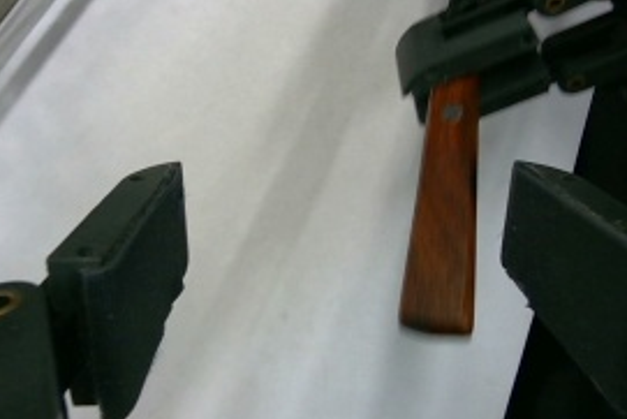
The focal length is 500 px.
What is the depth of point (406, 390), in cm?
18.3
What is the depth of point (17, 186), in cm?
18.8
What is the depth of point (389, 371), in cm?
18.4
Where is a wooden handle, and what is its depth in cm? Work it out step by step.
Position in the image: (440, 272)
Endpoints: (416, 203), (474, 205)
Size in the image = sqrt((474 - 416)^2 + (205 - 203)^2) = 58 px
Real size ≈ 1.4 cm
Depth = focal length * real size / size in the image = 500 * 1.4 / 58 = 12.1 cm
